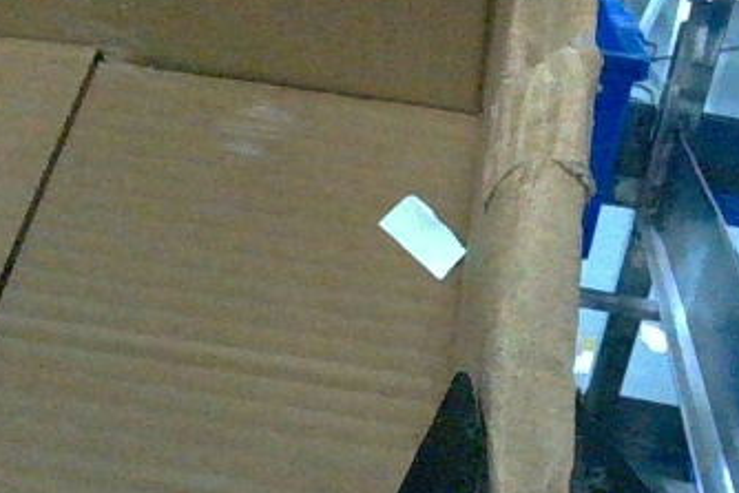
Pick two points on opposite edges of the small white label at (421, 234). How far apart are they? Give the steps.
Physical size ≈ 2.9 cm
Edge pixels: (394, 207), (454, 267)
Apparent size = √((454 - 394)² + (267 - 207)²) = 85 px
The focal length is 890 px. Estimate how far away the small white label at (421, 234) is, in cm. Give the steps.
Distance = focal length × physical size / apparent size = 890 × 2.9 / 85 = 30.4 cm
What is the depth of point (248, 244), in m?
0.29
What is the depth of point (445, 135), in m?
0.32
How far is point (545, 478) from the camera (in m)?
0.08
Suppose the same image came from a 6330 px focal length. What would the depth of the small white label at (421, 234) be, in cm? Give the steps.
Distance = focal length × physical size / apparent size = 6330 × 2.9 / 85 = 216.0 cm
